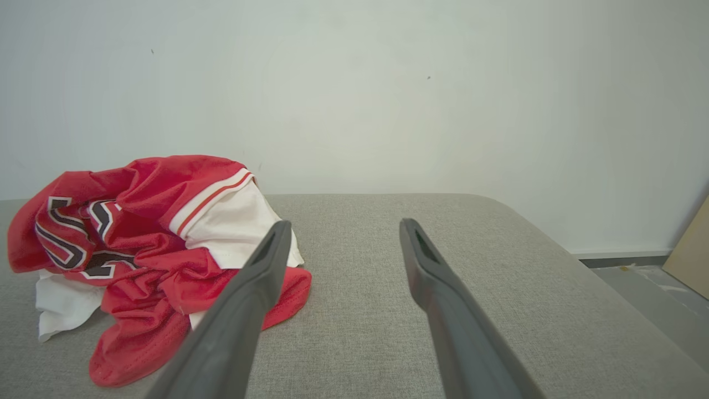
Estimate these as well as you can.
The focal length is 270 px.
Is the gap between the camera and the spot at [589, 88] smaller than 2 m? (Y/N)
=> Y
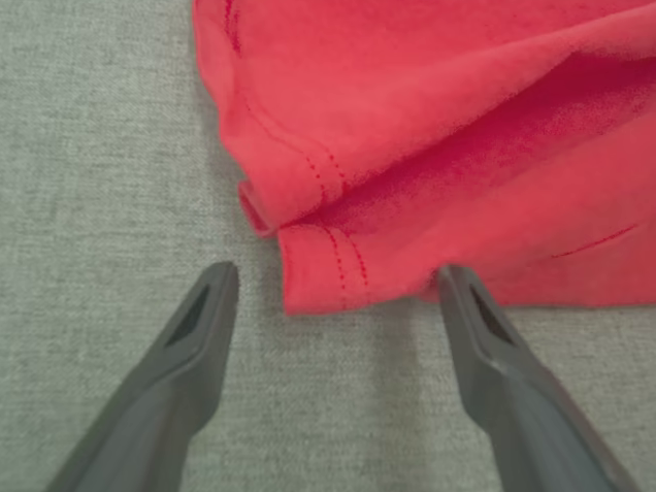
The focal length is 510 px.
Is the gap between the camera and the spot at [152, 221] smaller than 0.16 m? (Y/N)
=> Y
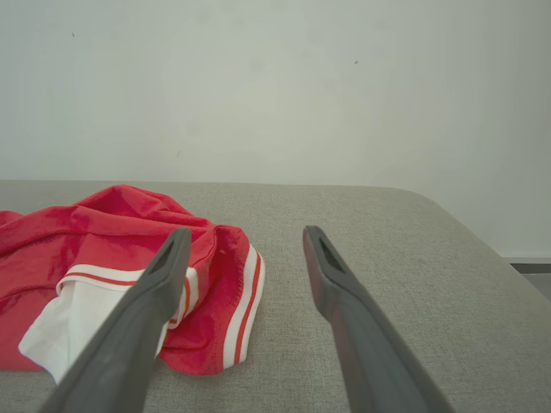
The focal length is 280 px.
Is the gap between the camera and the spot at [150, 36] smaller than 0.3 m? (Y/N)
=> N
